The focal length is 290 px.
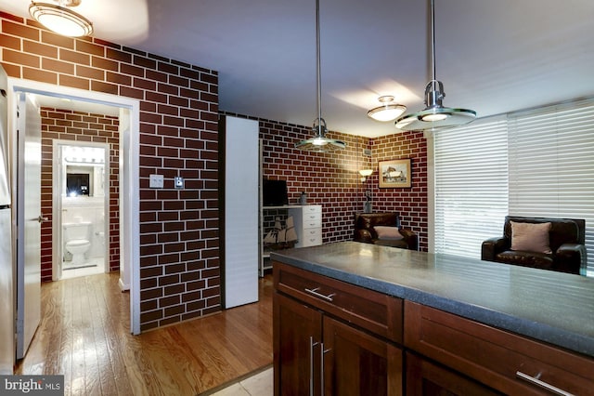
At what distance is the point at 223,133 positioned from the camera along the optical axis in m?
3.14

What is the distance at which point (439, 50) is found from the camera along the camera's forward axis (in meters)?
2.48

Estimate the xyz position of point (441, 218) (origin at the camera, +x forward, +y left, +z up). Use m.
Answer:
(5.05, -2.49, -0.36)

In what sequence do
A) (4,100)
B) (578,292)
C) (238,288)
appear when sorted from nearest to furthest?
(578,292) → (4,100) → (238,288)

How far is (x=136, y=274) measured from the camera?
8.12 ft

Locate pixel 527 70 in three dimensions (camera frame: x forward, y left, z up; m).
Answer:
(2.88, -2.28, 1.26)

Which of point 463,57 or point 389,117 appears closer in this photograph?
point 463,57

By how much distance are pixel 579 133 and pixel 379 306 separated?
4.38m

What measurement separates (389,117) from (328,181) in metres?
2.32

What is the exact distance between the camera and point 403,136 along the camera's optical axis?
5570mm

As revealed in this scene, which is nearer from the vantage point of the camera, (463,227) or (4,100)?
(4,100)

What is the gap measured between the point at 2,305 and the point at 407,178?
5443 millimetres

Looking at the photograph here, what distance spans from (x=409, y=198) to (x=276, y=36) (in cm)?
412

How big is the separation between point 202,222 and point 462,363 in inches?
96.5

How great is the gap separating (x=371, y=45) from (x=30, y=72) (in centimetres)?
254

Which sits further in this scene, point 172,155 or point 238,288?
point 238,288

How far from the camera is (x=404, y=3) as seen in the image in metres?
1.89

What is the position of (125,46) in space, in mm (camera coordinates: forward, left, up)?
(2416, 1417, 1256)

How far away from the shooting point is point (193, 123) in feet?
9.18

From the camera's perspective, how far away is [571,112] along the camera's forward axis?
3.79 meters

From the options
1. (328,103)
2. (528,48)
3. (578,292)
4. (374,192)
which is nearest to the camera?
(578,292)

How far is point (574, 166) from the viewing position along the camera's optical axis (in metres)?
3.75

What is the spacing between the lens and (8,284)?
5.59 feet
